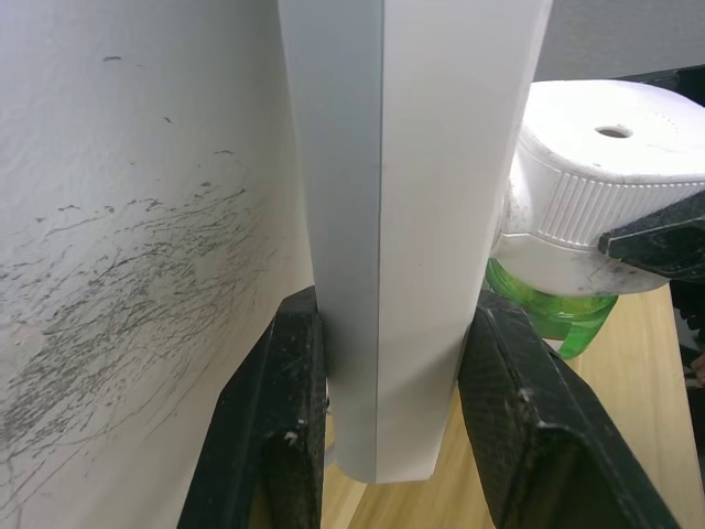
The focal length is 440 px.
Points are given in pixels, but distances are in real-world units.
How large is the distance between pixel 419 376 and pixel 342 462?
41 millimetres

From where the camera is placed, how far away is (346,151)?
0.199 ft

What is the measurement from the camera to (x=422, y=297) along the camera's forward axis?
0.07m

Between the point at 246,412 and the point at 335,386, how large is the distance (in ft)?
0.09

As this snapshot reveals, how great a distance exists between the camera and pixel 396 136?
0.06m

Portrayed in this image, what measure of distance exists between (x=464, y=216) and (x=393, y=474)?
0.07 metres

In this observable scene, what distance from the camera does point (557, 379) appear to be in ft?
0.21

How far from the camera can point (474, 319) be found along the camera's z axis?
0.08 m

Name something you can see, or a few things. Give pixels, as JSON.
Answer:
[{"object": "green bottle", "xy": [548, 311]}]

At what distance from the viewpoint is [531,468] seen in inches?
2.40

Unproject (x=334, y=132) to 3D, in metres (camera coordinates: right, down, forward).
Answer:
(-0.003, -0.017, 0.060)

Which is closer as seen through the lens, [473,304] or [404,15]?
[404,15]

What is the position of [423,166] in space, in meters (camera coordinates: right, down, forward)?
(0.010, -0.013, 0.060)

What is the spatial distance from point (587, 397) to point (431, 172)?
0.04 m

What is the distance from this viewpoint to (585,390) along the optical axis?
0.208 ft

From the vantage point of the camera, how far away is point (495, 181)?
6.3 cm
